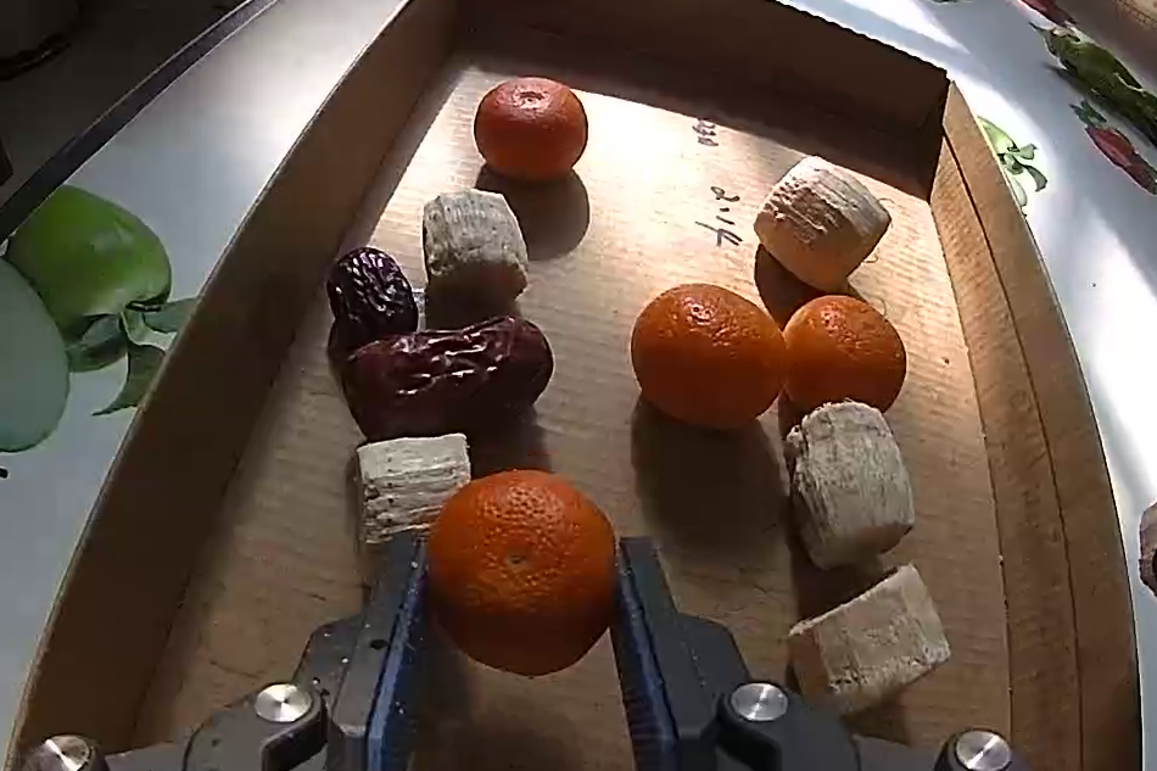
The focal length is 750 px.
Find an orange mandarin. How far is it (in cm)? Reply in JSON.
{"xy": [521, 570], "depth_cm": 10.4}
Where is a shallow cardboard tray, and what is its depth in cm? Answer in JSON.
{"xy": [976, 178], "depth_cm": 22.4}
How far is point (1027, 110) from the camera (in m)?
0.33
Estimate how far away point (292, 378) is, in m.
0.17
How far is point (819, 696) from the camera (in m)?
0.12
